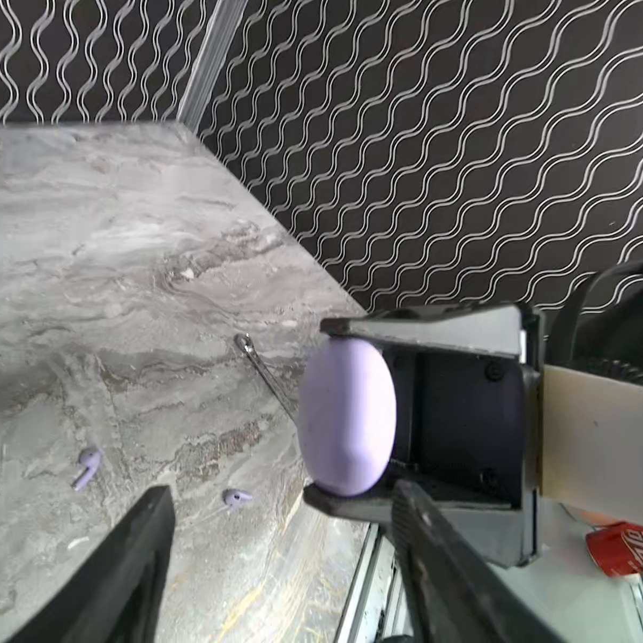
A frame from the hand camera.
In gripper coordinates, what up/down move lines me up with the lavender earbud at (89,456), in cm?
Down 17.8 cm.
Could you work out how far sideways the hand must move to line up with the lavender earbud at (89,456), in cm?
Left 17.6 cm.
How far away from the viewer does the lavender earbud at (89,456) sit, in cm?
Approx. 32.7 cm.
